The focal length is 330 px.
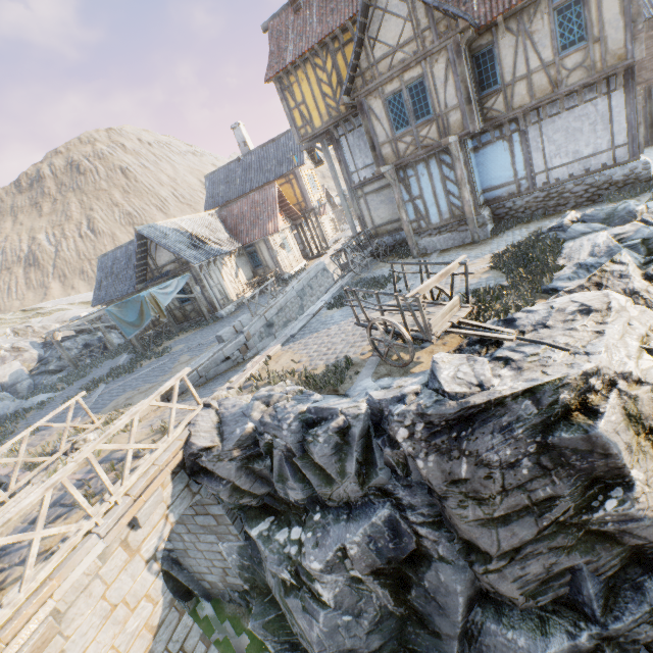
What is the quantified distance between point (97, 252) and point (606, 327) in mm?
86134

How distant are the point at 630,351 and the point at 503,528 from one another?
3.29 m

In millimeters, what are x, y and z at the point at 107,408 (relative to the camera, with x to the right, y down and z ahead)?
(-8059, 3025, 12023)

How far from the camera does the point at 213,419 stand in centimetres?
763

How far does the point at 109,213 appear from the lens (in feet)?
253

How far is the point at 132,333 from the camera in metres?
17.4

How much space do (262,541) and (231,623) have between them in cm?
459

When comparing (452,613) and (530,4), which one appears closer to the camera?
(452,613)

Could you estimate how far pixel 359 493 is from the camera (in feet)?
20.0

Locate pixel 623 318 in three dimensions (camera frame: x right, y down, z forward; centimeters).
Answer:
(472, -12, 518)

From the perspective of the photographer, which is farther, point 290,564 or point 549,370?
point 290,564

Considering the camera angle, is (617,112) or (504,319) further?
(617,112)

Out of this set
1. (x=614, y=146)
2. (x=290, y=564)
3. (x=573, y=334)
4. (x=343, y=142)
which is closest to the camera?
(x=573, y=334)

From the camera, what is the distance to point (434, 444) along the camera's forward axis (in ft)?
17.0

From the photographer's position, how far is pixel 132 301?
16.8 m

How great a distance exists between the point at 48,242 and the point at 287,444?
306ft

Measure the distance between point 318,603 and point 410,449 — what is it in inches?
155

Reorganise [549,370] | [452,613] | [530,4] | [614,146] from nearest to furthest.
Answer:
[549,370] < [452,613] < [530,4] < [614,146]

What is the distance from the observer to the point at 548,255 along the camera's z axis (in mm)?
8547

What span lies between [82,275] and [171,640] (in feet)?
259

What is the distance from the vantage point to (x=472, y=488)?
505cm

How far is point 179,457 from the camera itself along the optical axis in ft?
23.5

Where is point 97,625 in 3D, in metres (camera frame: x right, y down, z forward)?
(-3.80, 4.97, 5.41)
